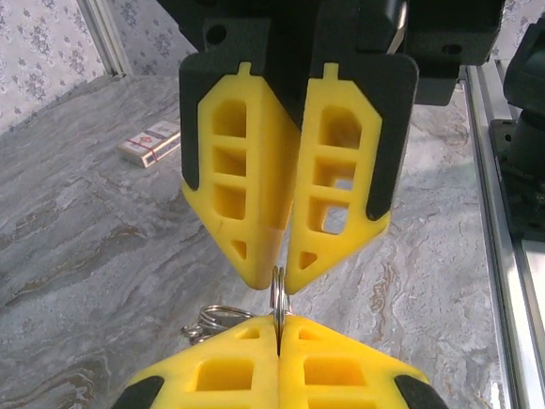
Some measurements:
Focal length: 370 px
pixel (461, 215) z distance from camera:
14.1 inches
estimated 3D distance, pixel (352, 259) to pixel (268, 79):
10.2 inches
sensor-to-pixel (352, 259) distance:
13.2 inches
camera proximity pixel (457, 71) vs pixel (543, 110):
pixel (457, 71)
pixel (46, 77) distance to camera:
27.2 inches
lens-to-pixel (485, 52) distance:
4.2 inches
